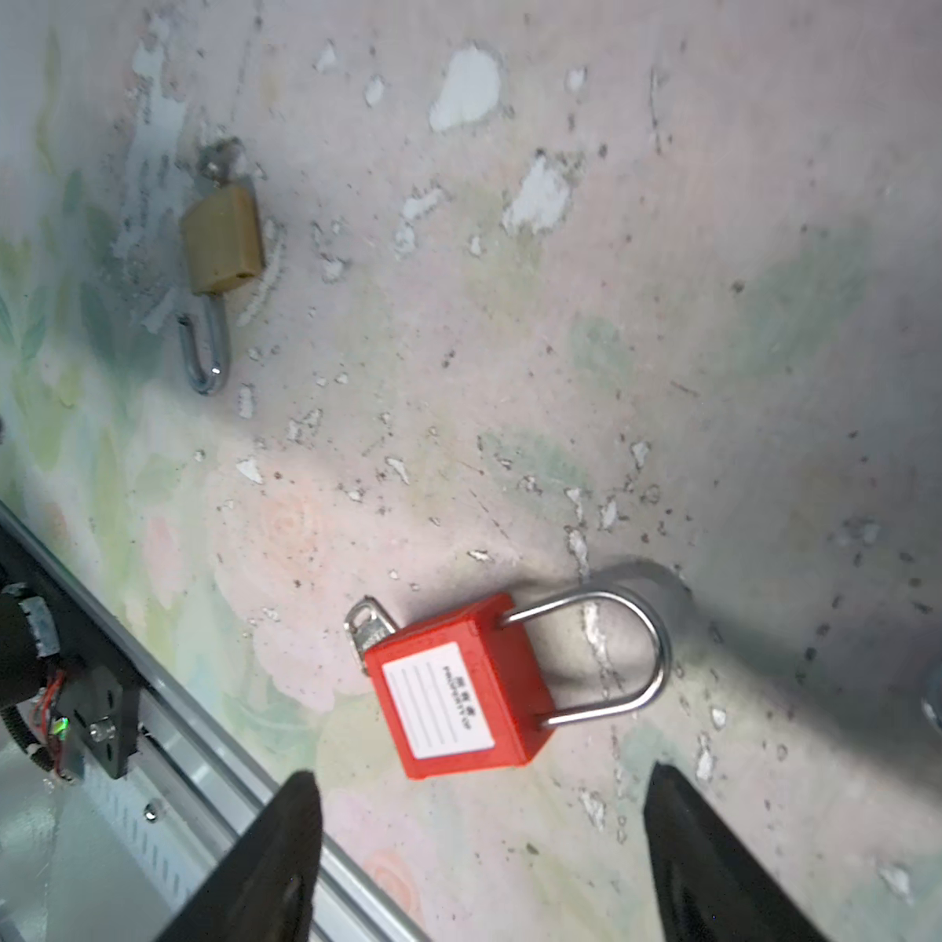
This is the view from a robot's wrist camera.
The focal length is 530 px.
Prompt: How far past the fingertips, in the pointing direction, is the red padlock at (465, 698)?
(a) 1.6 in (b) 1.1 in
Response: (a) 1.6 in

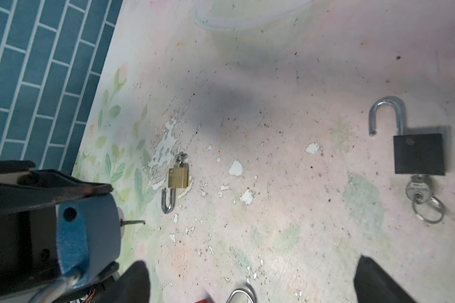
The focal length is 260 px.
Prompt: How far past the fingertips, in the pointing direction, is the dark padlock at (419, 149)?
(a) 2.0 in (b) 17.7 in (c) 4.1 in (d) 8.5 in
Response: (c) 4.1 in

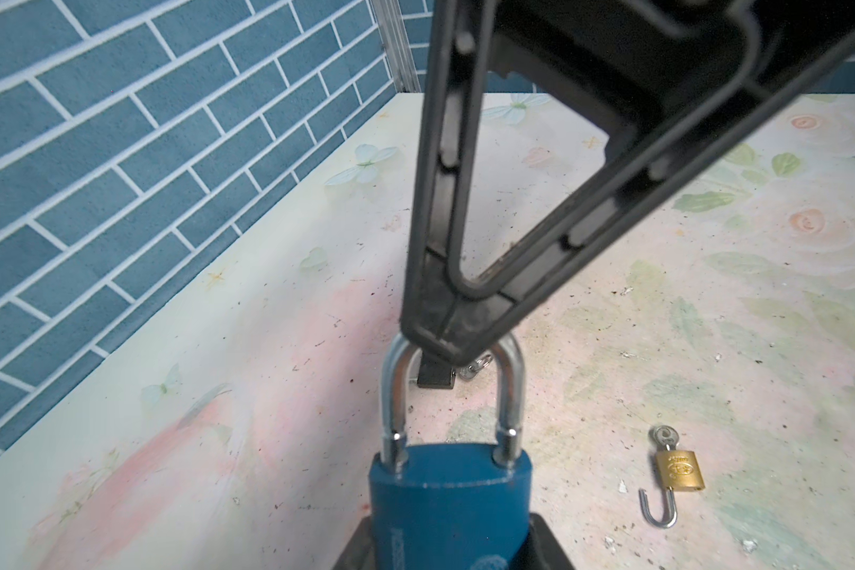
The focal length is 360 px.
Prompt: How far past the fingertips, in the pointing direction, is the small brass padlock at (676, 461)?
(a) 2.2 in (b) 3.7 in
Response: (b) 3.7 in

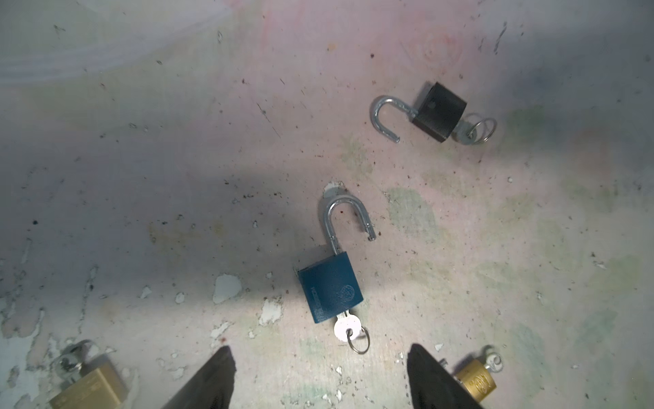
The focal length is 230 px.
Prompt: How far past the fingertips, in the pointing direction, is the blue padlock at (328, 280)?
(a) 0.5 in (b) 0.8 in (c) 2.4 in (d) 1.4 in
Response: (c) 2.4 in

